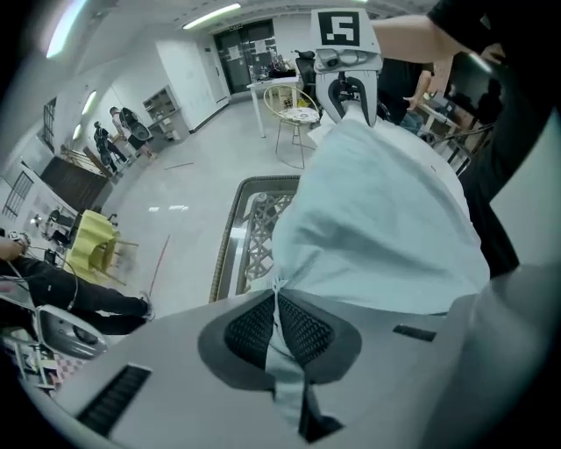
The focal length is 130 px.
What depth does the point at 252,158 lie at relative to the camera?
1559 mm

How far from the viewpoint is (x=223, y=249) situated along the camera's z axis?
285 millimetres

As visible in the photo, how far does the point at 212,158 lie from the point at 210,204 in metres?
0.94

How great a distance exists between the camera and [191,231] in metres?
1.14

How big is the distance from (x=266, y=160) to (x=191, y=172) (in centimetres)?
110.0

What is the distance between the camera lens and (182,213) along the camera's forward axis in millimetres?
1263

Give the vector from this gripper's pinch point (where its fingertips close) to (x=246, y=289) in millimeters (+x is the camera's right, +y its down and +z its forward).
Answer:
(-69, 78, 136)

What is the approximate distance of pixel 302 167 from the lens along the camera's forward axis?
1373 mm

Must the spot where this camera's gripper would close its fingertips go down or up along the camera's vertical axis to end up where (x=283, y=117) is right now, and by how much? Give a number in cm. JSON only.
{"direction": "up", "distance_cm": 100.6}

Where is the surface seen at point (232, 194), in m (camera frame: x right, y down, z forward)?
(-0.455, -0.310, 1.290)

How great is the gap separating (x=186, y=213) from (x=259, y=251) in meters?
1.37

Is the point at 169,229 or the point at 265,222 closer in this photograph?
the point at 265,222

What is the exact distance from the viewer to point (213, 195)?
1.32 meters

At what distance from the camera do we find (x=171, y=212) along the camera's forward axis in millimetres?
1299

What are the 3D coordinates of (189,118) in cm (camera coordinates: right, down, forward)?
(-205.3, -248.6, 225.5)

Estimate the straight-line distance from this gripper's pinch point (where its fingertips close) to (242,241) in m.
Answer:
0.20

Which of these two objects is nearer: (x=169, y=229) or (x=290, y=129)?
(x=169, y=229)

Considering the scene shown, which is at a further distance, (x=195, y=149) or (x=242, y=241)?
(x=195, y=149)

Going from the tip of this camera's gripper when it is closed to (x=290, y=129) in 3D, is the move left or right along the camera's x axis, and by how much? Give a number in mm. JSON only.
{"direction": "right", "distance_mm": 205}

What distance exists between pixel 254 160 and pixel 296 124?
2.326 ft

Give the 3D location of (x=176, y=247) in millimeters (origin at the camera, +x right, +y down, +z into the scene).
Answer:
(-957, 220, 1069)

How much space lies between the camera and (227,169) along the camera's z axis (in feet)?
4.96

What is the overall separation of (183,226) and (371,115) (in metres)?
1.51

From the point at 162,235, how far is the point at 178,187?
0.72 metres

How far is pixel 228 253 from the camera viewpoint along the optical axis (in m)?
0.28

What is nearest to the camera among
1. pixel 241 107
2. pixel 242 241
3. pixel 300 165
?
pixel 242 241

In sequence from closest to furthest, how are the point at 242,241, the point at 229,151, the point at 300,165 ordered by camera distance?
the point at 242,241 < the point at 300,165 < the point at 229,151
